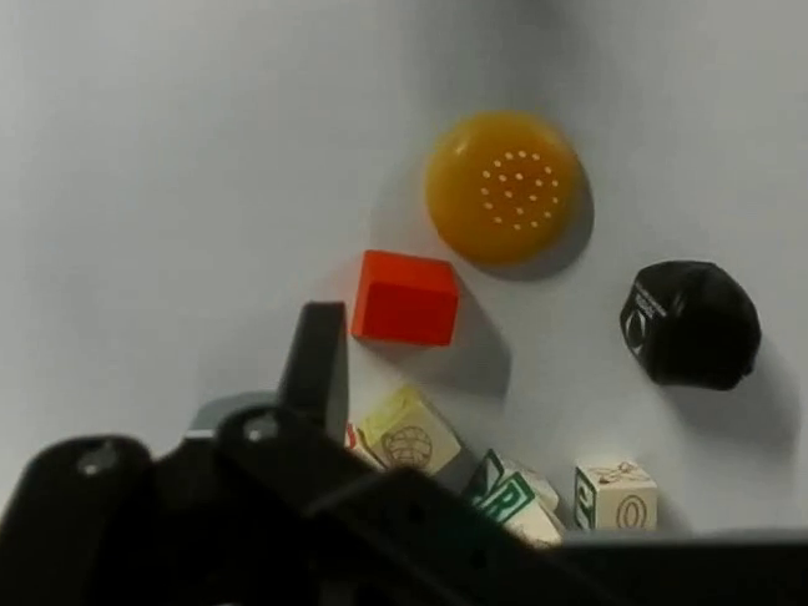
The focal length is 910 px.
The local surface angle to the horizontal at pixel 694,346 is 18 deg.
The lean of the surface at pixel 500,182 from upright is 87 deg.
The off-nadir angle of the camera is 15 deg.
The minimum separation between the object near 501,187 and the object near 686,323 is 4.2 cm.
